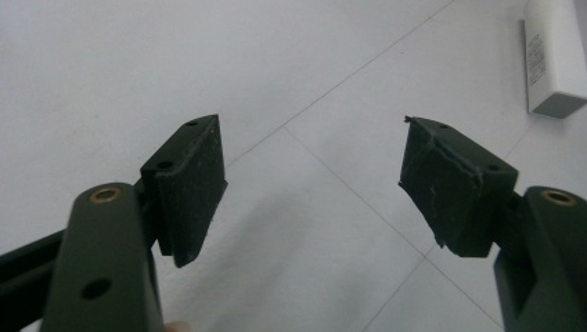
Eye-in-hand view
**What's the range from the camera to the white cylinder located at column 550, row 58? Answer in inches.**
6.4 inches.

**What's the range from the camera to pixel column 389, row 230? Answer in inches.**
5.3 inches.

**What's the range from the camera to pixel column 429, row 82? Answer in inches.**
7.0 inches.

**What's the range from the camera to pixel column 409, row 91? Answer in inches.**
6.8 inches.

